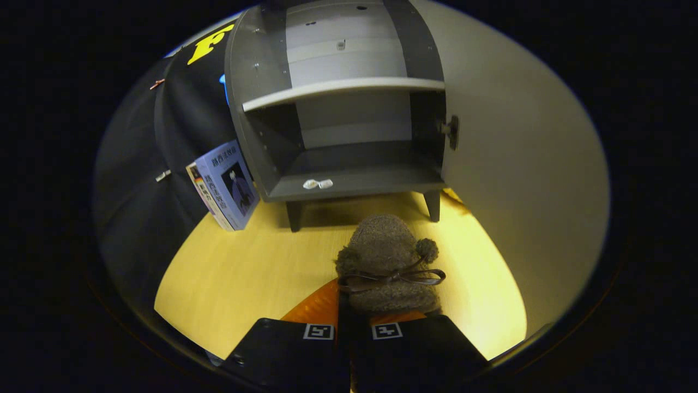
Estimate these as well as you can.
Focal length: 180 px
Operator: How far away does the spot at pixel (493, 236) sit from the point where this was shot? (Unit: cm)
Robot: Depth: 16 cm.
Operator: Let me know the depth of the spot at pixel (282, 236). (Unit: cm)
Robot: The spot at pixel (282, 236) sits about 38 cm away.
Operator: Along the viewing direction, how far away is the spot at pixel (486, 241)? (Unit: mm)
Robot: Around 303 mm.
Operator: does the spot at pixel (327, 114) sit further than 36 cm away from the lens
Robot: yes
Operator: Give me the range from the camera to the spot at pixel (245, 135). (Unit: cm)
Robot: Somewhere near 22 cm.
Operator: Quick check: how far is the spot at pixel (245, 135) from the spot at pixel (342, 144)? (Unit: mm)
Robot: I'd say 323 mm.
